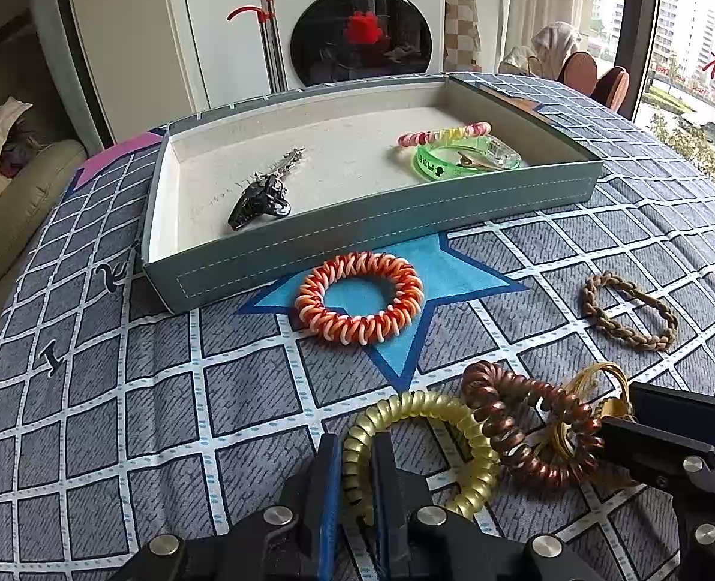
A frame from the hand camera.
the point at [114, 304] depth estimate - 18.3 cm
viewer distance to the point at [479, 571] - 5.3 cm
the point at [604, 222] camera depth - 21.7 cm
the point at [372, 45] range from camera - 109.7 cm
